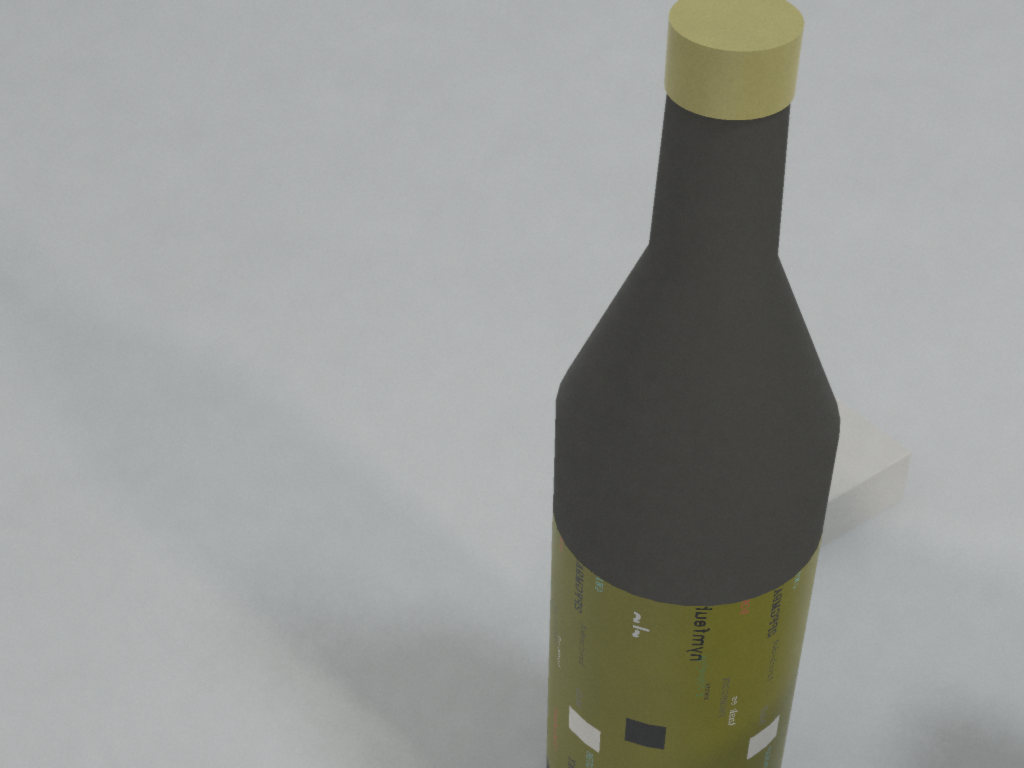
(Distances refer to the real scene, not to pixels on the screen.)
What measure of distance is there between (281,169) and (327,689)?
1.169 feet

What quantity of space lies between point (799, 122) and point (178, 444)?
15.93 inches

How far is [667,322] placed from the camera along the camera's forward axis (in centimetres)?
39.6

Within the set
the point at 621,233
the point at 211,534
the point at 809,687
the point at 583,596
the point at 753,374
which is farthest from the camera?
the point at 621,233

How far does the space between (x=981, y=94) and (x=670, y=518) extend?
23.67 inches

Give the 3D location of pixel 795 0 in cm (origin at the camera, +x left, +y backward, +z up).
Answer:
(-17.7, -101.8, 24.0)

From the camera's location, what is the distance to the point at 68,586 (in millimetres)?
637

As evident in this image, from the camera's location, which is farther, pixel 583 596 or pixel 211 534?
pixel 211 534

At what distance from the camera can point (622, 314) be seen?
40.8cm

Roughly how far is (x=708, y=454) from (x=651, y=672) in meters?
0.079

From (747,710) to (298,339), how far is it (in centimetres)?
35.5

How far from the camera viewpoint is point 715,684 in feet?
1.480

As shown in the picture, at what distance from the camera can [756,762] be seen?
19.15 inches

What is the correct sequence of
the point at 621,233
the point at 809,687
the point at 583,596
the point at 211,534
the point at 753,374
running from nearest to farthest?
1. the point at 753,374
2. the point at 583,596
3. the point at 809,687
4. the point at 211,534
5. the point at 621,233

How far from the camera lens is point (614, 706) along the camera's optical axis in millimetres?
465

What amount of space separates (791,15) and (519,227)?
0.468 meters

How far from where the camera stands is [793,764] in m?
0.573

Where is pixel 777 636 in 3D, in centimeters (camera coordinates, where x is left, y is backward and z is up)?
(-7.4, -45.0, -7.0)

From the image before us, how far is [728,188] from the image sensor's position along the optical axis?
0.373m

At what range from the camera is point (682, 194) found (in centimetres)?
37.8

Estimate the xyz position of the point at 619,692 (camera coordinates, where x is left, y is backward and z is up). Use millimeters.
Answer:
(-30, -460, -87)

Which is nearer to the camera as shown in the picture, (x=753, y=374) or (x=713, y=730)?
(x=753, y=374)
